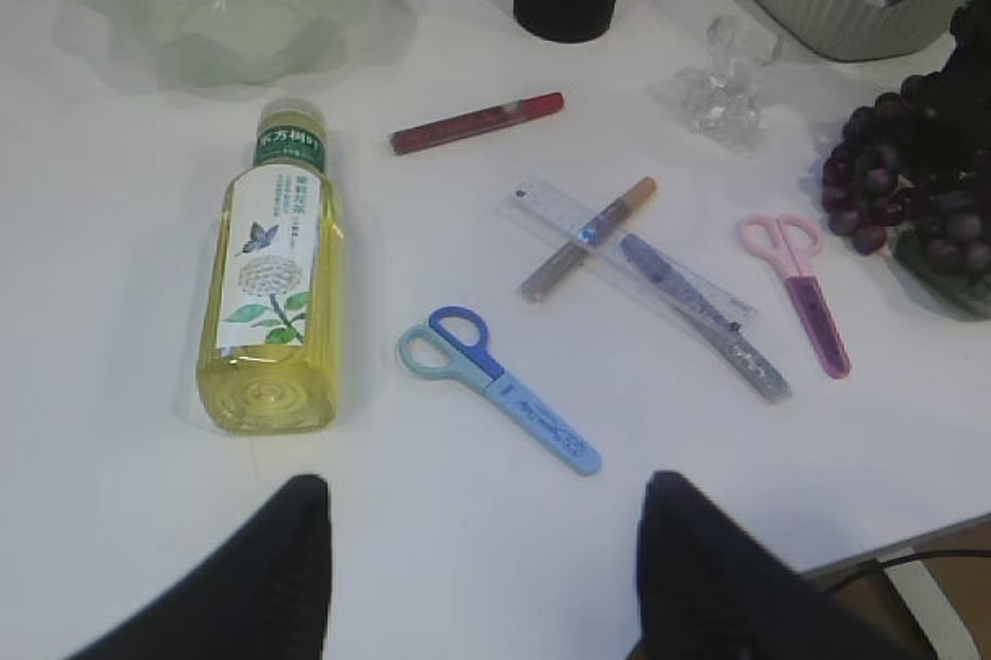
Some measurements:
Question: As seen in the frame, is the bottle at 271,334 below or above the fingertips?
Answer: above

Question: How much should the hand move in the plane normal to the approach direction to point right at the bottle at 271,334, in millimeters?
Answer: 91 to the left, 60 down

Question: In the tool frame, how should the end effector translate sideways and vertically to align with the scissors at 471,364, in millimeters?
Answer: 3 to the left, 101 down

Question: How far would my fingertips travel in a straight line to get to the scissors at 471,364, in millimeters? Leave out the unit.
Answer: 300

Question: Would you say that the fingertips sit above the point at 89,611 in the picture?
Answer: yes

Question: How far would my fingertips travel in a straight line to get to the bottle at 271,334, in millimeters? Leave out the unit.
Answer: 248

